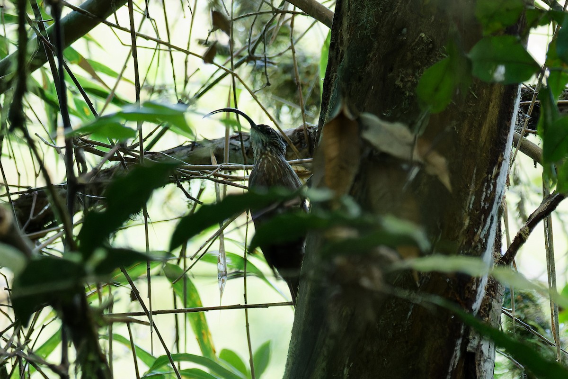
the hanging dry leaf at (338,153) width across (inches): 1.6
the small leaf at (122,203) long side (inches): 3.9
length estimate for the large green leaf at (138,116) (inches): 4.3
